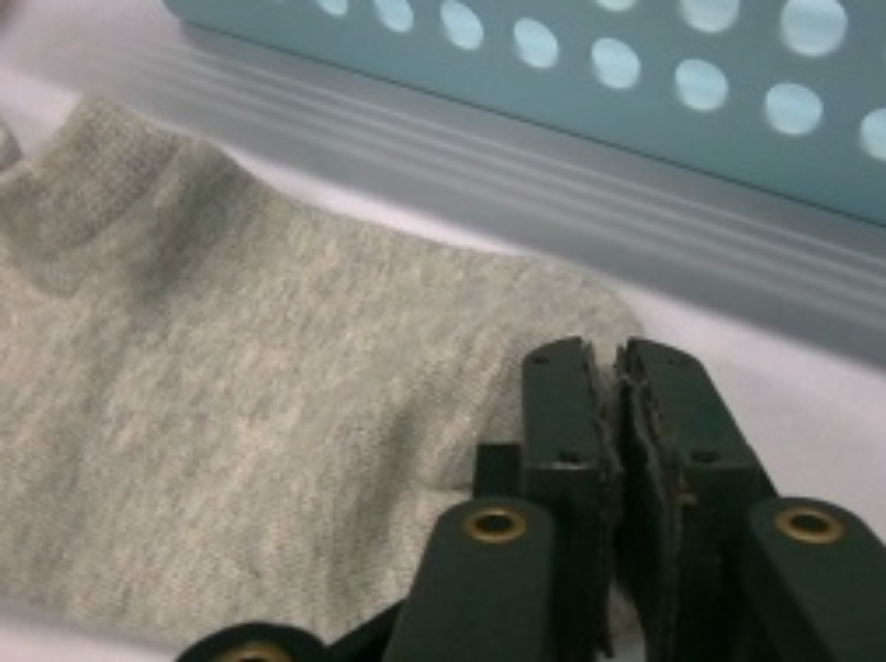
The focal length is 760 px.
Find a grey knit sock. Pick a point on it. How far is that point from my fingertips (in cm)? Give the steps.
Where the fingertips would meet: pixel (597, 398), depth ≈ 11.2 cm
Grey knit sock: pixel (159, 380), depth ≈ 11.7 cm
Forward = object depth − fingertip depth = 11.7 − 11.2 = 0.5 cm
Right of the fingertips ≈ -6.7 cm
Down from the fingertips ≈ -0.3 cm
Straight-line distance = √(forward² + right² + down²) = √(0.5² + (-6.7)² + (-0.3)²) = 6.7 cm
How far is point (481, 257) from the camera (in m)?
0.126
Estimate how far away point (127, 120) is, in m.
0.123
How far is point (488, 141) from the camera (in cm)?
15.1
